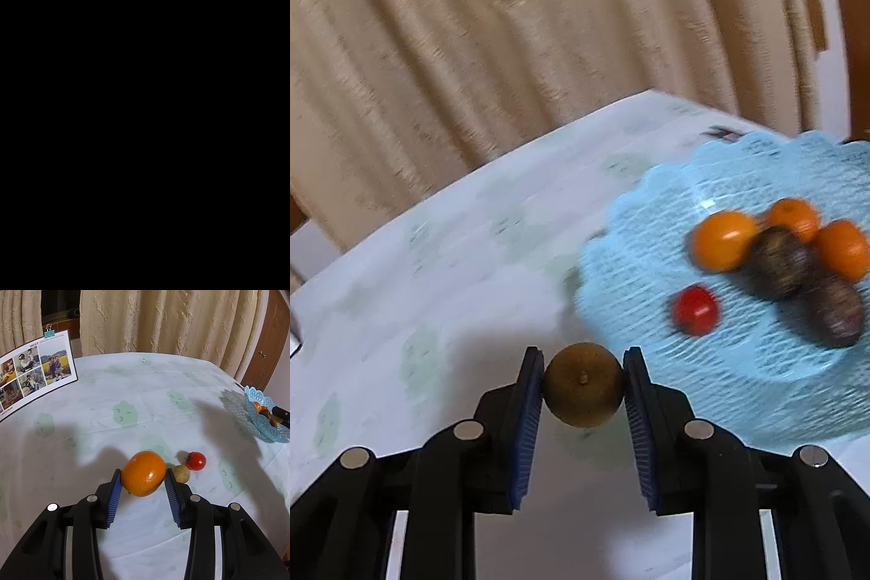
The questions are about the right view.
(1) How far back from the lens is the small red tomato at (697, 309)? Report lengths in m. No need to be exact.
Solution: 0.20 m.
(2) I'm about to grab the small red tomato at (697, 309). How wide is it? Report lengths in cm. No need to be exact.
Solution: 3 cm.
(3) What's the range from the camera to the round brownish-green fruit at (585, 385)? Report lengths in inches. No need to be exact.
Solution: 4 in.
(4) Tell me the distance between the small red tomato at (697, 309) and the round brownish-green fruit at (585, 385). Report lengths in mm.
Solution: 117 mm.
